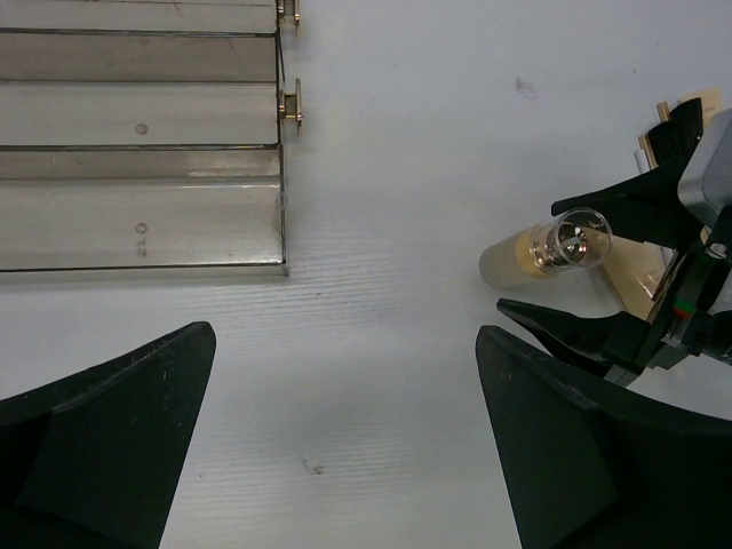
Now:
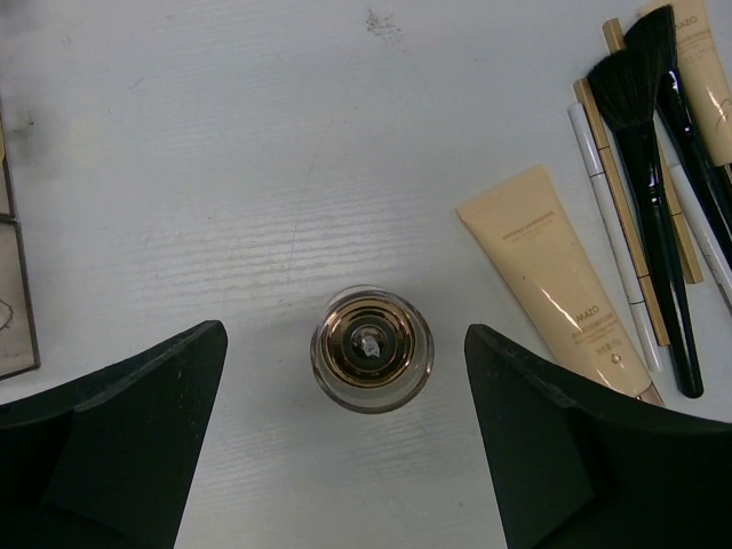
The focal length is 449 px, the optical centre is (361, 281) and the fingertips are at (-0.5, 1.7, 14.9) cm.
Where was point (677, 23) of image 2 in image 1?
[703, 109]
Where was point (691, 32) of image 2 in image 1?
[710, 115]
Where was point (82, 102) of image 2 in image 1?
[335, 107]
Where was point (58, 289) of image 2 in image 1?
[306, 224]
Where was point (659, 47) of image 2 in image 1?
[692, 121]
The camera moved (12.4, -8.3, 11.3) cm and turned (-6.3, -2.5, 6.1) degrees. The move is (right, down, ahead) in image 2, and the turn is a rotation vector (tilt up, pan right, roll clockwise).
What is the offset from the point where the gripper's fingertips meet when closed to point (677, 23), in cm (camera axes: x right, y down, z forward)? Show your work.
Match in image 1: (703, 109)
Lens distortion: too large to triangulate
Estimated depth: about 23.5 cm
Right of the camera: about 16.8 cm
Down from the camera: about -13.7 cm
Offset = (right, down, depth) - fingertips = (16.8, -13.7, 23.5) - (-0.5, 1.7, 14.9) = (17.3, -15.4, 8.6) cm
Between the fingers? no
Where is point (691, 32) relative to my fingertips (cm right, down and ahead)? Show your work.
Match in image 1: (710, 115)
Lens distortion: too large to triangulate
Estimated depth: about 23.4 cm
Right of the camera: about 17.5 cm
Down from the camera: about -13.2 cm
Offset = (right, down, depth) - fingertips = (17.5, -13.2, 23.4) - (-0.5, 1.7, 14.9) = (18.0, -14.9, 8.5) cm
Between the fingers? no
